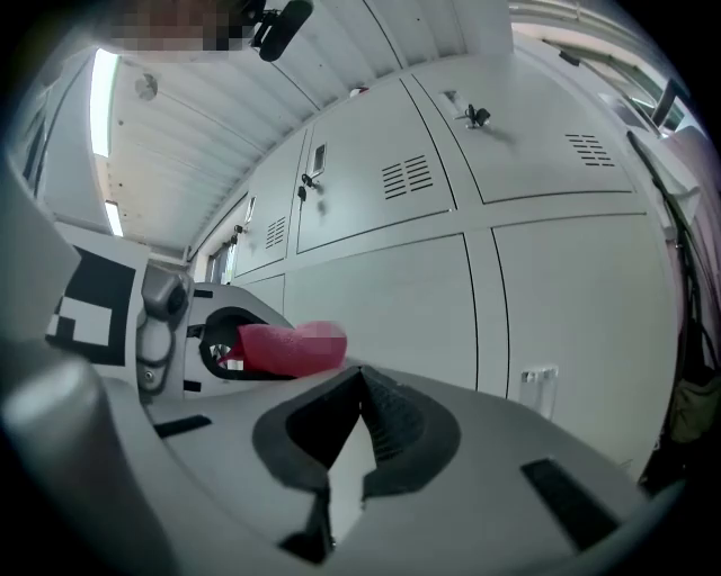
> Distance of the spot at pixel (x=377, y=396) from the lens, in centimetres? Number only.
8.4
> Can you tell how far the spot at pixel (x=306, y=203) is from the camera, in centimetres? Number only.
30.3
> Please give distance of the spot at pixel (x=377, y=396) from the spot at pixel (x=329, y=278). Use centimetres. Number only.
18.3
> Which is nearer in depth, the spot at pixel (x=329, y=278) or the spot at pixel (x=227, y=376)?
spot at pixel (x=227, y=376)
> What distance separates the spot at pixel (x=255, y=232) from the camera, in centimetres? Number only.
39.9
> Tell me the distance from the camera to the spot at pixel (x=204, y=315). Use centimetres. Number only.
9.7
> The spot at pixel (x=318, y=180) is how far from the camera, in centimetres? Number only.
29.8
